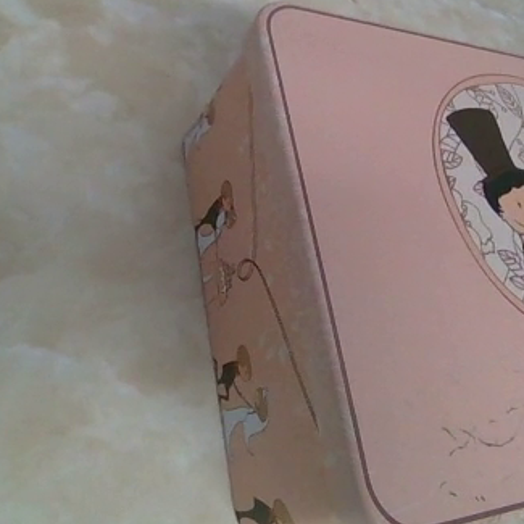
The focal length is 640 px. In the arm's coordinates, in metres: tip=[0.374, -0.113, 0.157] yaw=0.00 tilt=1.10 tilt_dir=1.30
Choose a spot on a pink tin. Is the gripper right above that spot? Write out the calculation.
Pink tin: at (453, 236)
Going straight down, the gripper lands at: (52, 508)
Gap right in the picture ≈ 0.100 m
Gap up in the picture ≈ 0.081 m
Picture right, in the arm's axes = (cos(yaw), sin(yaw)) = (cos(0.00), sin(0.00)) = (1.000, 0.000)
Picture up, in the arm's axes = (-sin(yaw), cos(yaw)) = (0.000, 1.000)
Move = gap right × picture right + gap up × picture up = 0.100 × (1.000, 0.000) + 0.081 × (0.000, 1.000) = (0.100, 0.081) m
Target = tip + move = (0.374, -0.113) + (0.100, 0.081) = (0.474, -0.032) m
Length of the move = √(0.100² + 0.081²) = 0.129 m
Lined up (within 0.02 m)? 0.129 ≥ 0.02, so no
